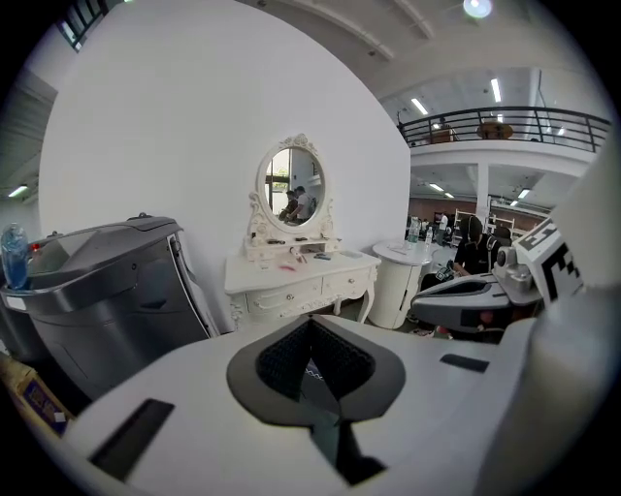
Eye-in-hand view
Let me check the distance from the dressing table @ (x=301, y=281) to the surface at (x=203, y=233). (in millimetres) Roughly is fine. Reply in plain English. The segment joining the dressing table @ (x=301, y=281) and the surface at (x=203, y=233) has a length of 653 mm.
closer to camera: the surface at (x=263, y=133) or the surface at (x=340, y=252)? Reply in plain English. The nearer to the camera, of the surface at (x=263, y=133) and the surface at (x=340, y=252), is the surface at (x=263, y=133).
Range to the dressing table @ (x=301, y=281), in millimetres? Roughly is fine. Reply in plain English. From the lens, the dressing table @ (x=301, y=281) is about 715 mm away.
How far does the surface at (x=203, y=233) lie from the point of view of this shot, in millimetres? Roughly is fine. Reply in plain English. Relative to the camera, the surface at (x=203, y=233) sits at a depth of 772 mm.
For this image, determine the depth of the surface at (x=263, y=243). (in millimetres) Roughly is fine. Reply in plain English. The camera is separated from the surface at (x=263, y=243) by 926 mm.
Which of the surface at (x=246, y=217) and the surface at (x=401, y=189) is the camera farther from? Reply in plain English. Between the surface at (x=246, y=217) and the surface at (x=401, y=189), the greater distance from the camera belongs to the surface at (x=401, y=189).
